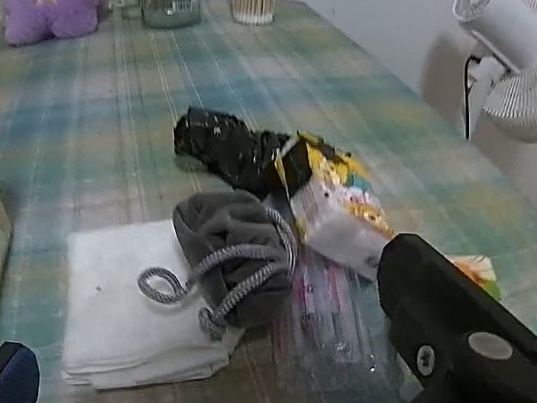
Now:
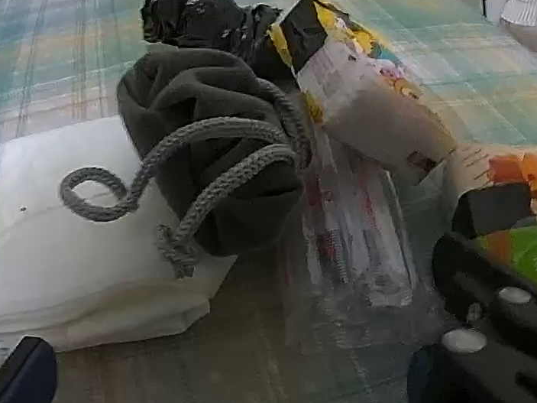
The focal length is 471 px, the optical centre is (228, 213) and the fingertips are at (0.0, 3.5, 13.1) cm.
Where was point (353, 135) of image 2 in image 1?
[325, 248]
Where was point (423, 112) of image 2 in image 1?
[378, 231]
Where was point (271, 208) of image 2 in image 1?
[271, 299]
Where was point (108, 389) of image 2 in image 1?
out of view
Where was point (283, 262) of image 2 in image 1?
[277, 333]
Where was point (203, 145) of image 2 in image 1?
[232, 259]
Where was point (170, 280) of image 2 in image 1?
[205, 342]
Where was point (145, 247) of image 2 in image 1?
[190, 321]
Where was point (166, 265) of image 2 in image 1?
[204, 333]
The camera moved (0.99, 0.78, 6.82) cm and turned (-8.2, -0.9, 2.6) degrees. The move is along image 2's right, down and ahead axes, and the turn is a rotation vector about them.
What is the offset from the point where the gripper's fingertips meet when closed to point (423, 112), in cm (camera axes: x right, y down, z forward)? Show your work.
Match in image 1: (378, 231)
Lens distortion: too large to triangulate
Depth by eye ~ 13.7 cm
Right of the camera ~ 6.1 cm
Down from the camera ~ -3.2 cm
From the fingertips = (right, down, depth) - fingertips = (6.1, -3.2, 13.7) - (0.0, 3.5, 13.1) = (6.1, -6.7, 0.6) cm
Between the fingers? no
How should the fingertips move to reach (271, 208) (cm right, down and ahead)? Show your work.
Match in image 1: (271, 299)
Lens distortion: small
With the camera's turn undone = (271, 299) rotated by (8.2, 0.9, -2.6) degrees = (280, 229)
Shift in y = 229 - 208 = 21 px
Pixels from centre = 229 - 213 = 16 px
Depth = (focal length * move down - pixels from centre * move ahead) / shift = (471 * 0.78 - 16 * 6.82) / 21 = (367.38 - 109.12) / 21 = 258.26 / 21 = 12.3 cm
Right of the camera = (x - centre x) * depth / focal length = (271 - 228) * 12.3 / 471 = 1.1 cm
Down from the camera = (y - centre y) * depth / focal length = (208 - 213) * 12.3 / 471 = -0.1 cm
From the fingertips = (right, down, depth) - fingertips = (1.1, -0.1, 12.3) - (0.0, 3.5, 13.1) = (1.1, -3.6, -0.8) cm
Between the fingers? no
